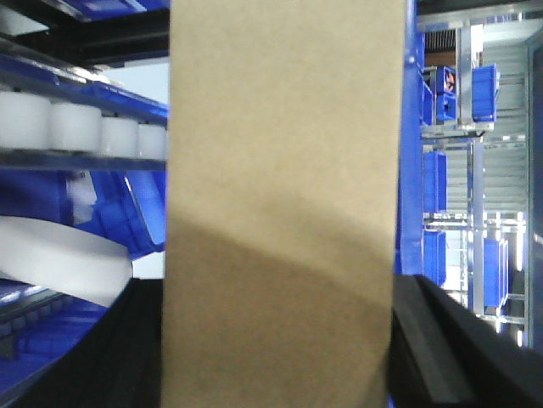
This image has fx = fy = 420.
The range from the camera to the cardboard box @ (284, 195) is 9.0 centimetres.
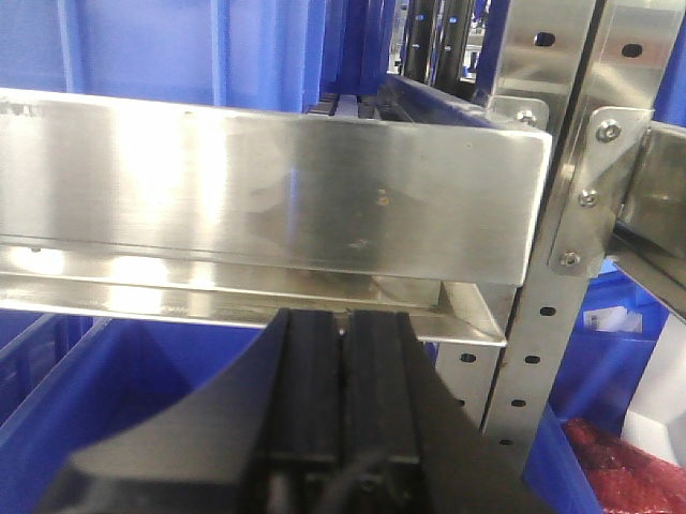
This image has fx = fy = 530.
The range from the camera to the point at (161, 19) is 21.4 centimetres.
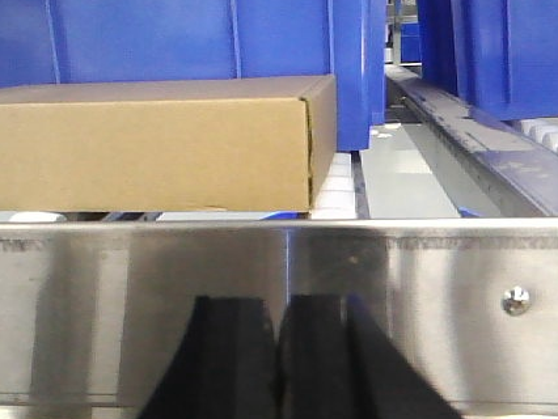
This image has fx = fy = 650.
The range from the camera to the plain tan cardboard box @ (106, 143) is 33.1 centimetres.
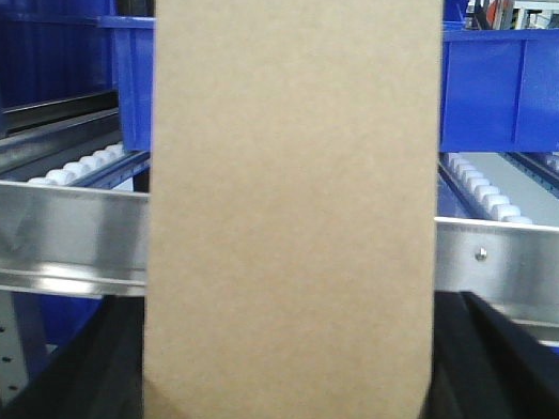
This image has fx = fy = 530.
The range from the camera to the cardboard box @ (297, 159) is 8.5 centimetres.
